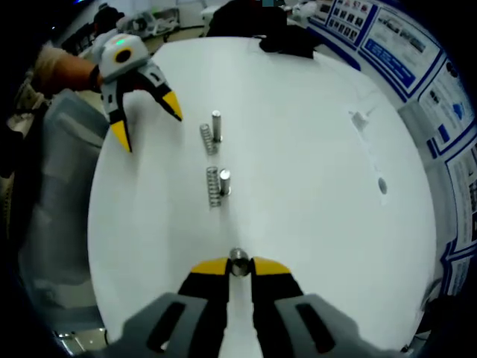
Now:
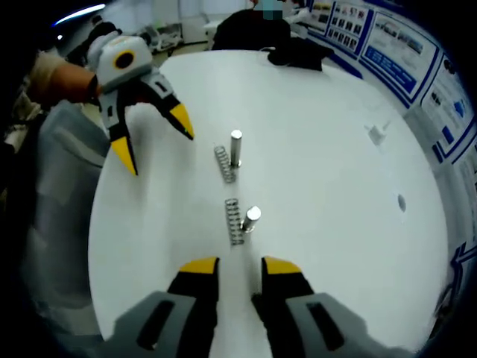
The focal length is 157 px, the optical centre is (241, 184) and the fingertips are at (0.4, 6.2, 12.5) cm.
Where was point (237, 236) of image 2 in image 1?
[215, 199]
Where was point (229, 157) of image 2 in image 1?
[212, 133]
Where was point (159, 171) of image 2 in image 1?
[152, 148]
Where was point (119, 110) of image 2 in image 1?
[118, 98]
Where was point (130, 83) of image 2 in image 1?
[127, 74]
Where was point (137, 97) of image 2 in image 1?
[134, 85]
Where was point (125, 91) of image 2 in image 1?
[123, 81]
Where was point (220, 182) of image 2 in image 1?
[204, 154]
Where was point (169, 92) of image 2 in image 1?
[162, 81]
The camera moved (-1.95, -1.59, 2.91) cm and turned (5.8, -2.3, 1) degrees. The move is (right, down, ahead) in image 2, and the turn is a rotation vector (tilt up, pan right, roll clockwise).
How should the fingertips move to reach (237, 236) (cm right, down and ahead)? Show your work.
Same point in image 1: (215, 199)
Lens distortion: too large to triangulate
Depth: about 16.7 cm
Right of the camera: about -0.4 cm
Down from the camera: about 5.8 cm
Offset = (right, down, depth) - fingertips = (-0.4, 5.8, 16.7) - (0.4, 6.2, 12.5) = (-0.8, -0.4, 4.2) cm
Between the fingers? no
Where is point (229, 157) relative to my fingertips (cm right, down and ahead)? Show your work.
Same point in image 1: (212, 133)
Lens distortion: small
Corrected for the turn = (212, 133) rotated by (-5.8, 2.3, -1) degrees = (218, 151)
Disparity in x = 218 - 229 = -11 px
Pixels from centre = 218 - 241 = -23 px
Depth = (focal length * move right - pixels from centre * move ahead) / disparity = (157 * (-1.95) - (-23) * 2.91) / (-11) = (-306.15 - (-66.93)) / (-11) = -239.22 / (-11) = 21.7 cm
Right of the camera = (x - centre x) * depth / focal length = (229 - 241) * 21.7 / 157 = -1.7 cm
Down from the camera = (y - centre y) * depth / focal length = (157 - 184) * 21.7 / 157 = -3.7 cm
Offset = (right, down, depth) - fingertips = (-1.7, -3.7, 21.7) - (0.4, 6.2, 12.5) = (-2.1, -9.9, 9.2) cm
Between the fingers? no
